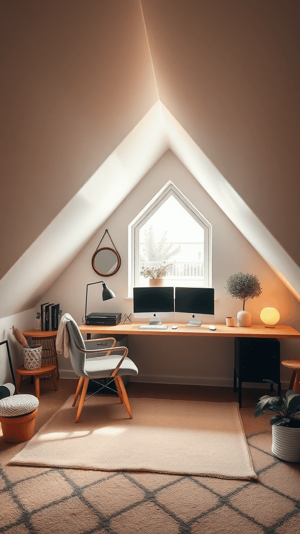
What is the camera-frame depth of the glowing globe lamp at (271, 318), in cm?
416.0
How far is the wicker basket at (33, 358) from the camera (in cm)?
405.5
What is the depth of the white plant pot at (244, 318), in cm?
417.6
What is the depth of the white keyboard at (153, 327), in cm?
411.7
